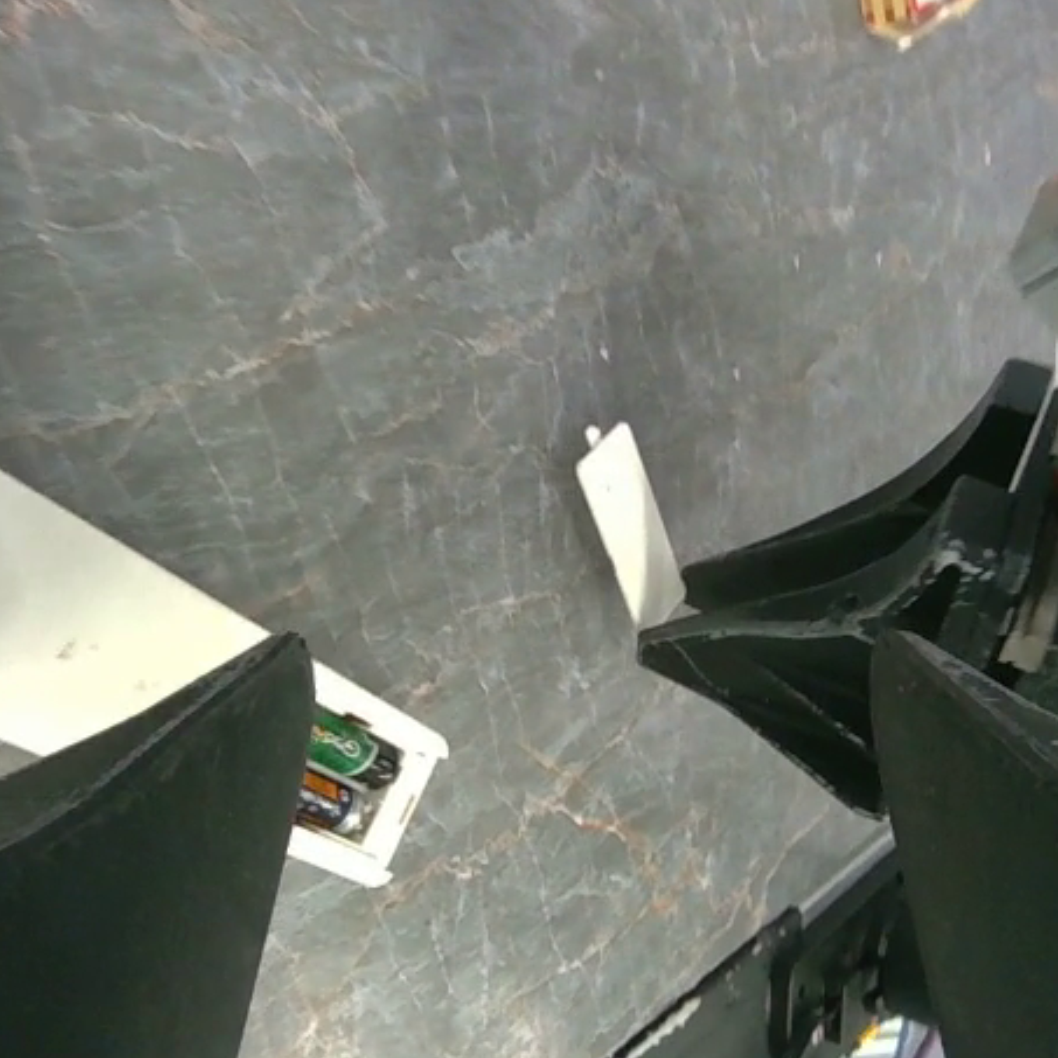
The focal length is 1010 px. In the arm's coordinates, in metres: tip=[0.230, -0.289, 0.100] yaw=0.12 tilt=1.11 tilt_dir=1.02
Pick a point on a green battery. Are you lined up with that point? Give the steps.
Green battery: at (356, 757)
Spot straight below the gripper: (240, 599)
Gap right in the image ≈ 0.013 m
Gap up in the image ≈ -0.033 m
Image right, in the arm's axes = (cos(yaw), sin(yaw)) = (cos(0.12), sin(0.12)) = (0.993, 0.120)
Image up, in the arm's axes = (-sin(yaw), cos(yaw)) = (-0.120, 0.993)
Move = gap right × image right + gap up × image up = 0.013 × (0.993, 0.120) + (-0.033) × (-0.120, 0.993) = (0.017, -0.031) m
Goal = tip + move = (0.230, -0.289) + (0.017, -0.031) = (0.247, -0.320) m
Distance to move = √(0.017² + (-0.031)²) = 0.035 m
Lined up (within 0.02 m)? 0.035 ≥ 0.02, so no
